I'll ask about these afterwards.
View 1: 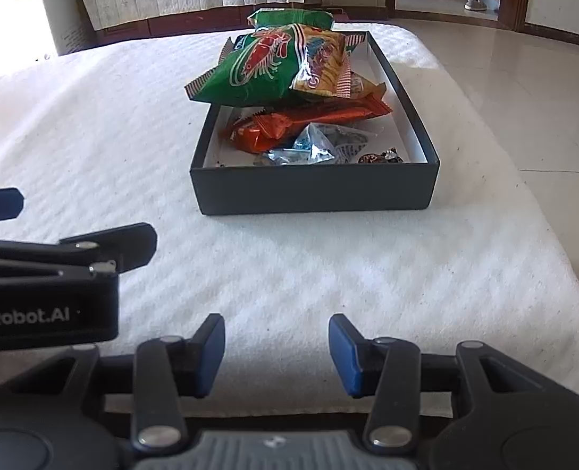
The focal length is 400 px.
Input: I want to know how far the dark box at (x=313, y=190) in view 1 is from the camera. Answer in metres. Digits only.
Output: 0.260
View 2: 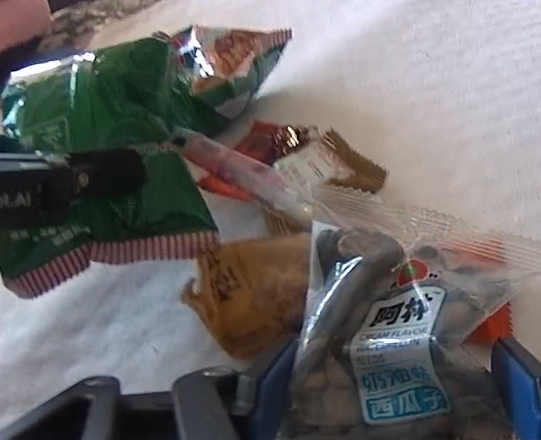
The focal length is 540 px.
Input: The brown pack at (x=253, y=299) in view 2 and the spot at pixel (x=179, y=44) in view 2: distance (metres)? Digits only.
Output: 0.214
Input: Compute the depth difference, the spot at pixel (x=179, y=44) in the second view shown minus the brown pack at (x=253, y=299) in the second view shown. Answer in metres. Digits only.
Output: 0.143
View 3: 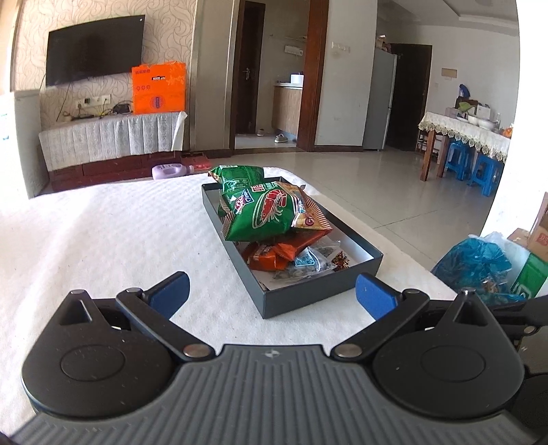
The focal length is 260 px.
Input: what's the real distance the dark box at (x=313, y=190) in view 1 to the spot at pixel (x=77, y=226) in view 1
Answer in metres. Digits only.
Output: 0.187
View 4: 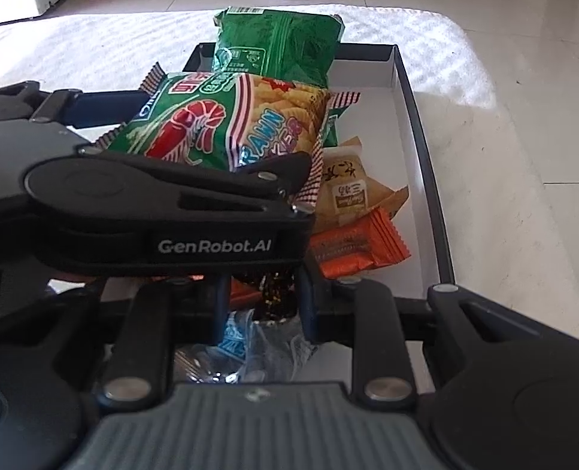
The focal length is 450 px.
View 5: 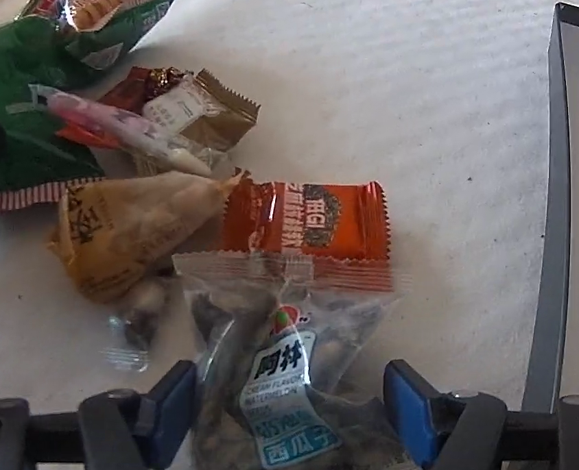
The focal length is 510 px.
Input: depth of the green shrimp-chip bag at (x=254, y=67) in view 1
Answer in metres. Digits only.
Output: 0.286
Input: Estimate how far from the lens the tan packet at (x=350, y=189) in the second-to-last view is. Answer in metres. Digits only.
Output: 0.224
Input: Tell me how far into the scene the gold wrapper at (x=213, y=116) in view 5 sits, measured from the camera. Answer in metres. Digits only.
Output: 0.227
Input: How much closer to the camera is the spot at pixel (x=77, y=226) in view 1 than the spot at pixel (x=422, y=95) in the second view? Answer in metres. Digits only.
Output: 0.072
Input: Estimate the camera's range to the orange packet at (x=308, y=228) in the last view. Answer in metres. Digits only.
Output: 0.187
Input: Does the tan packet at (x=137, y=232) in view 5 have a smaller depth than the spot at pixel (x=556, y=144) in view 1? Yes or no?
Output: Yes
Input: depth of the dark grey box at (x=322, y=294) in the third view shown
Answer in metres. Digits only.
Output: 0.282
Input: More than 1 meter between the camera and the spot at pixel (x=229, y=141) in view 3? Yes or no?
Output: Yes
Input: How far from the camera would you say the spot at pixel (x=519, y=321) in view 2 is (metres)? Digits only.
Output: 0.202
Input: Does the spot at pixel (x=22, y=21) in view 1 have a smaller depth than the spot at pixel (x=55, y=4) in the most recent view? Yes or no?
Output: No
